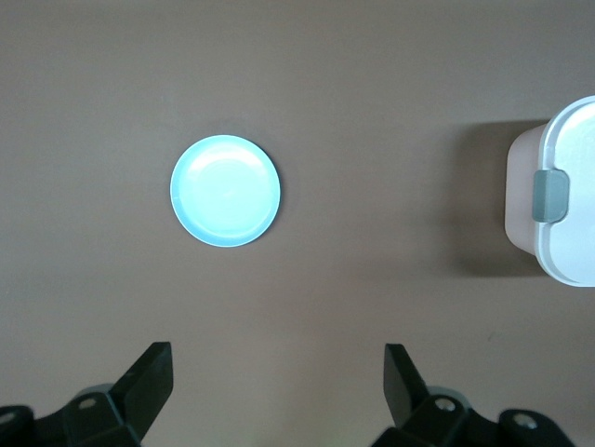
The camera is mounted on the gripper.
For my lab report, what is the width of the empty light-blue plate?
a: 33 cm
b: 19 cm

b

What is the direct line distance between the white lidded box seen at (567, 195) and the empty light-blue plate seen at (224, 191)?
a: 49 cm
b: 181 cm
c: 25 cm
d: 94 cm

a

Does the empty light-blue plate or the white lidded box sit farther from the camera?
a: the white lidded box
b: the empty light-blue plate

b

